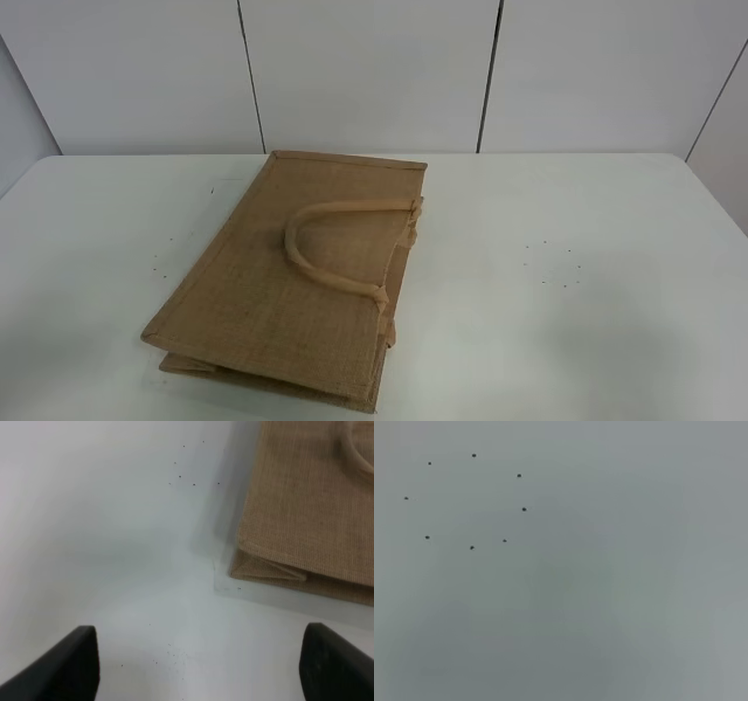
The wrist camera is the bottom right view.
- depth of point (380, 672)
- Roughly 42.6cm from the viewpoint.
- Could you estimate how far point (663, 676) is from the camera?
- Close to 43.6cm.
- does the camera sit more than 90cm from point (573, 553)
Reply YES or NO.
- NO
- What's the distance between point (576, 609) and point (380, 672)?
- roughly 11.7cm
